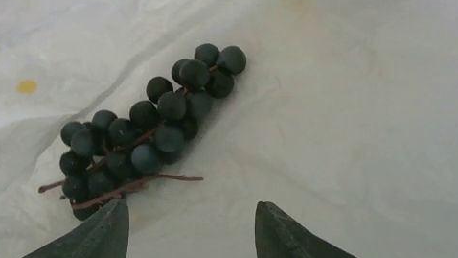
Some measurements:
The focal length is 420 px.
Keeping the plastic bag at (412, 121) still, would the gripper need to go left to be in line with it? no
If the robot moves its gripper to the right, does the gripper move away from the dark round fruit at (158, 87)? yes
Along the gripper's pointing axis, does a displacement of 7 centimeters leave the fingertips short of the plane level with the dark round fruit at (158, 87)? yes
